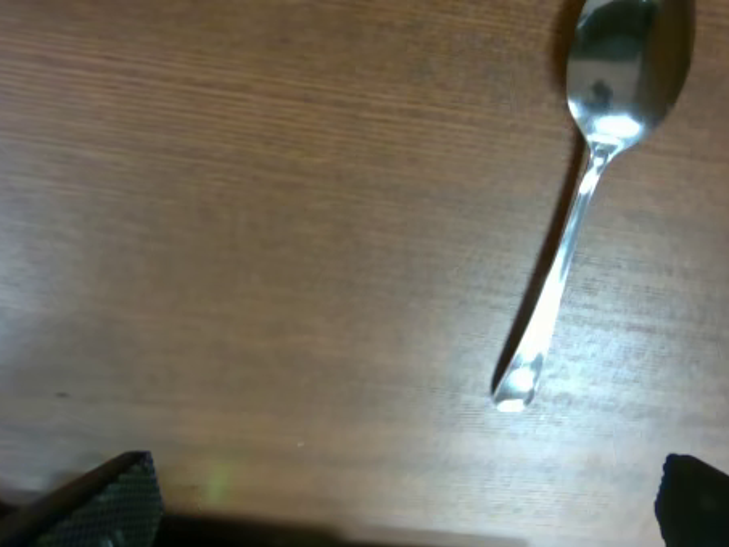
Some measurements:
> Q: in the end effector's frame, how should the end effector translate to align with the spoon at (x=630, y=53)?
7.8 cm to the right and 7.0 cm up
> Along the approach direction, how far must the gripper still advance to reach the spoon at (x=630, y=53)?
12.4 cm
